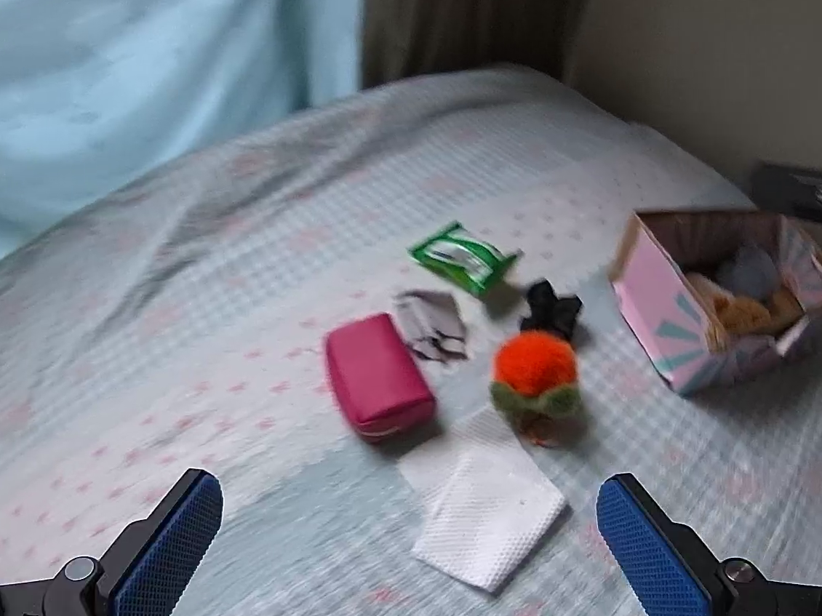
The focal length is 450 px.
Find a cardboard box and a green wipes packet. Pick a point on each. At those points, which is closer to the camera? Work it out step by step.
Cardboard box: pixel (675, 324), depth ≈ 38.6 cm
Green wipes packet: pixel (469, 262), depth ≈ 45.0 cm
Comparison: 38.6 < 45.0
Closer to the camera: cardboard box
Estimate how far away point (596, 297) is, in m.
0.480
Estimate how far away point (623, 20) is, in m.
0.763
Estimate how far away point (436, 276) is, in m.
0.481
